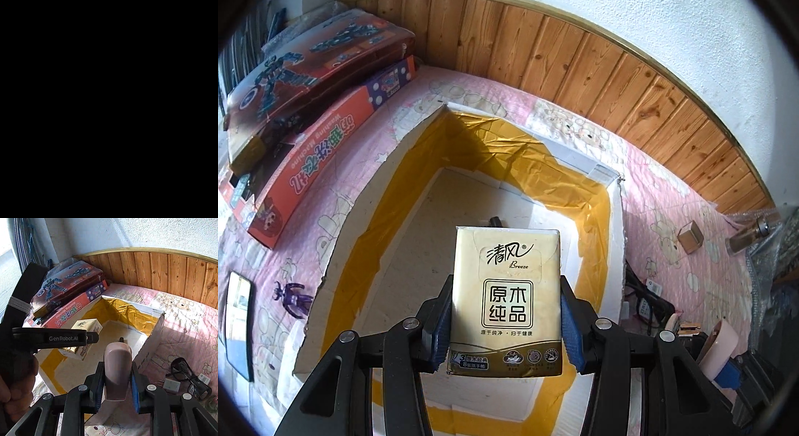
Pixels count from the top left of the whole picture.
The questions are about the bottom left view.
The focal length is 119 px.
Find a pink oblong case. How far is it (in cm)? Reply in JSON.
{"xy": [117, 371], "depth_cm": 9.8}
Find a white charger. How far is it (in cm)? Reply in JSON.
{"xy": [171, 385], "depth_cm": 24.7}
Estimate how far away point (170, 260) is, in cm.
42.6
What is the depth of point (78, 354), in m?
0.174
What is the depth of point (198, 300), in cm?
46.2
